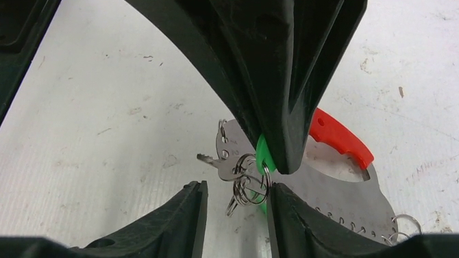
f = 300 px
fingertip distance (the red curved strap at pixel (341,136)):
126 millimetres
